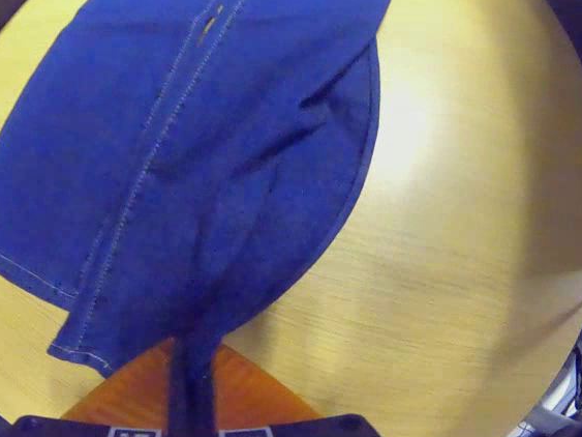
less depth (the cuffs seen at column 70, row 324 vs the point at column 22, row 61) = cuffs seen at column 70, row 324
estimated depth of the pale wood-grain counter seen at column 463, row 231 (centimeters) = 19.2
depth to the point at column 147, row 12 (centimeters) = 23.5
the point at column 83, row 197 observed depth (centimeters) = 20.5
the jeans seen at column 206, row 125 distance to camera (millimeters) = 204
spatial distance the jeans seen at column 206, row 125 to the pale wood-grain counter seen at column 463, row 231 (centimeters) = 18.5
